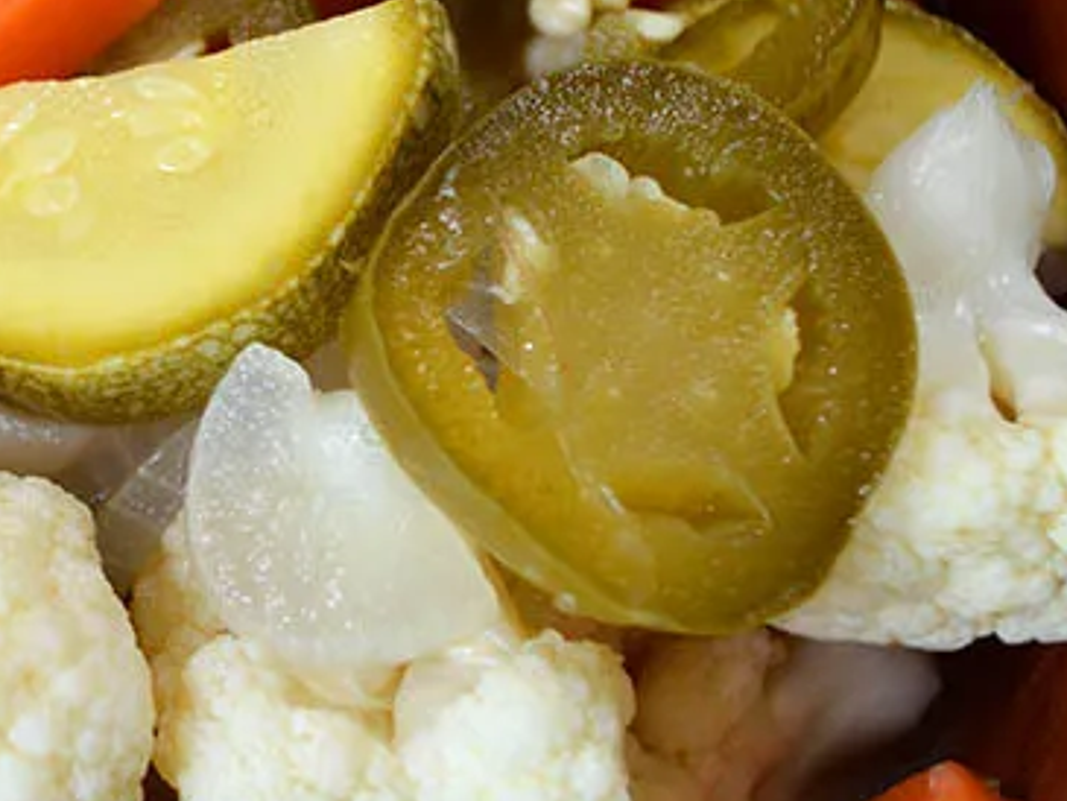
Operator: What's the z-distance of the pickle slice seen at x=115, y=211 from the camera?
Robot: 22 cm
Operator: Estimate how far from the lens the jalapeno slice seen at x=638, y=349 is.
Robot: 21 cm
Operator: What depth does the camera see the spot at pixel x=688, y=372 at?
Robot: 21 cm
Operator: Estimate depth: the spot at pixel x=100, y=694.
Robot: 21 cm
